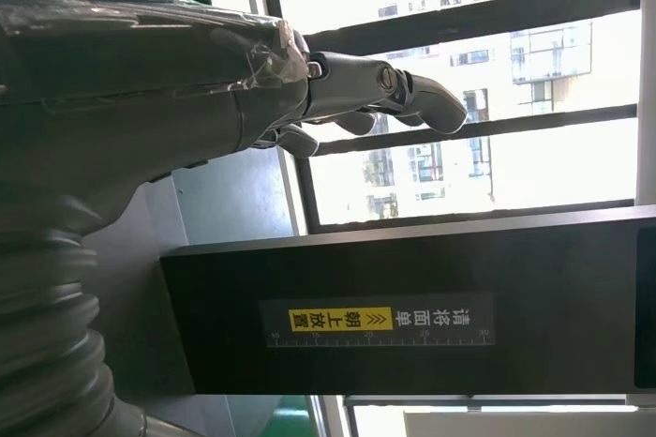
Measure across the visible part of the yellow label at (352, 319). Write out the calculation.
Physical span ~ 9.3 cm
Opposite edges: (290, 321), (392, 318)
Span in pixels = sqrt((392 - 290)**2 + (321 - 318)**2) = 102 px
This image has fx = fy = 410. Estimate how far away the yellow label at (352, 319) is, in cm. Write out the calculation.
Distance from the camera = focal length * physical span / span in pixels = 410 * 9.3 / 102 = 37.4 cm
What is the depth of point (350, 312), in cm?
35.5
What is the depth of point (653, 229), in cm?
30.0
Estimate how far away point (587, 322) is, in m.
0.321
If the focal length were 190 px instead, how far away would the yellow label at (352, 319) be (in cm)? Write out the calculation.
Distance from the camera = focal length * physical span / span in pixels = 190 * 9.3 / 102 = 17.3 cm
